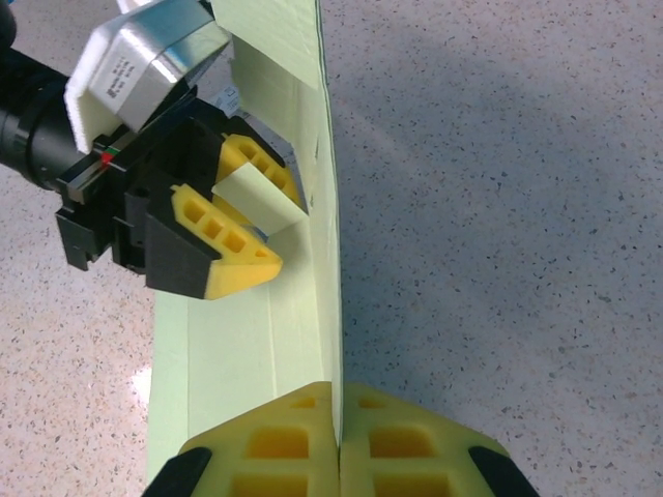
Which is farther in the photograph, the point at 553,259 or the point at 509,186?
the point at 509,186

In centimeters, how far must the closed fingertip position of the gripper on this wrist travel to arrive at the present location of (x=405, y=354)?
19.3

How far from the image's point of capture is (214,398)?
0.253 metres

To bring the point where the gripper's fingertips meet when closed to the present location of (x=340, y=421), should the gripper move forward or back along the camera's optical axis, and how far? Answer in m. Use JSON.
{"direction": "back", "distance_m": 0.024}

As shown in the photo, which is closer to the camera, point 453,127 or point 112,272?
point 453,127

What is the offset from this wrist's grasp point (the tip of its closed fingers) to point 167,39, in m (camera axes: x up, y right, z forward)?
(0.111, -0.060, 0.050)

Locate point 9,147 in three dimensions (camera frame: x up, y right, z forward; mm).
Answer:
(51, -156, 194)

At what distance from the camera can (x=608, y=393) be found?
0.801ft

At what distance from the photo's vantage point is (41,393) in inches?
12.75

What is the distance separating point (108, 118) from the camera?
7.14 inches

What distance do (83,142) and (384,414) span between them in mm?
179

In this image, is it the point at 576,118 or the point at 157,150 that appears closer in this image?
the point at 157,150

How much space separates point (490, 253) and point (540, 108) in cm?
12.6

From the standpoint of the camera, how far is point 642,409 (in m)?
0.238

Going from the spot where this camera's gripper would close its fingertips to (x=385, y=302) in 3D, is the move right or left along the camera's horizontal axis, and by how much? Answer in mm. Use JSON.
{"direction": "right", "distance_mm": 36}

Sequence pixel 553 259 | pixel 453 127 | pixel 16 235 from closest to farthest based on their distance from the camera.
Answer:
pixel 553 259, pixel 453 127, pixel 16 235

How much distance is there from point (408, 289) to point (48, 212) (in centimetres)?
34.6

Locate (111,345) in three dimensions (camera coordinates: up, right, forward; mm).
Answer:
(-75, -179, 325)

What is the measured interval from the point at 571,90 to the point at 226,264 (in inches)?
11.70

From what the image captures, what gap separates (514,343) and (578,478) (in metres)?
0.083

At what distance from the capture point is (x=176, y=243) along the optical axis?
17.6 centimetres

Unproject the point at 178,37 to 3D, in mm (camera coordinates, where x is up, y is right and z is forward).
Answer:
(78, -56, 146)

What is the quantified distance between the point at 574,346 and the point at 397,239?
135mm

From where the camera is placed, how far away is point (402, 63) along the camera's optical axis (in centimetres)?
35.3

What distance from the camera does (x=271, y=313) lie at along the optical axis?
0.256 metres

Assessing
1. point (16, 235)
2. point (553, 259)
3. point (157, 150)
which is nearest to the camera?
point (157, 150)

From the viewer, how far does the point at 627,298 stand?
25.8cm
